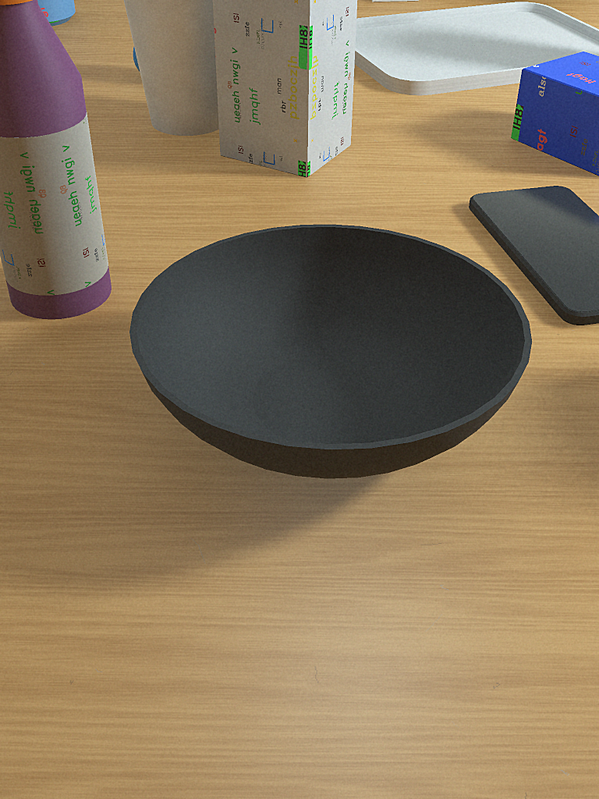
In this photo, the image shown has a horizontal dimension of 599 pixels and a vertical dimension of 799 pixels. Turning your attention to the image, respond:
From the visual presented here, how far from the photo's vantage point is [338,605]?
0.327m

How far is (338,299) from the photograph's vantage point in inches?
18.02

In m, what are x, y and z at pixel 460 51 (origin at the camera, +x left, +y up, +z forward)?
(-0.148, 0.320, 0.820)

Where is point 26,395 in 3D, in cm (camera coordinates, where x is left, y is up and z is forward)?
(13.0, 0.2, 42.3)

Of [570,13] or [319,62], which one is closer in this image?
[319,62]

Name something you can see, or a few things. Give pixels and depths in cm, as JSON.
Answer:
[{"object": "phone", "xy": [548, 244], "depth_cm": 52.5}, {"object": "bowl", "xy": [330, 348], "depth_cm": 44.7}]

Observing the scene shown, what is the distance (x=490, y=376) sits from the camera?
0.394m

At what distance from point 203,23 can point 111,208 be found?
0.497 feet

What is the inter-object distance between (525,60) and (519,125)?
0.182 metres

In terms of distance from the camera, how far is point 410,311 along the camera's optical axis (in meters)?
0.447

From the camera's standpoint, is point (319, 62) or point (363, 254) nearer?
point (363, 254)

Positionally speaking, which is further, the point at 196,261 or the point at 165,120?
the point at 165,120

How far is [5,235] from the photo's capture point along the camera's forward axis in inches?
17.62

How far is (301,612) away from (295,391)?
0.125 m

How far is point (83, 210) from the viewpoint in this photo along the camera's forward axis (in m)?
0.447

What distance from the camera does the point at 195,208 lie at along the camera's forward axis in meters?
0.575

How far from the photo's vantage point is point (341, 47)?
595mm

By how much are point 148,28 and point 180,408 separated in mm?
385
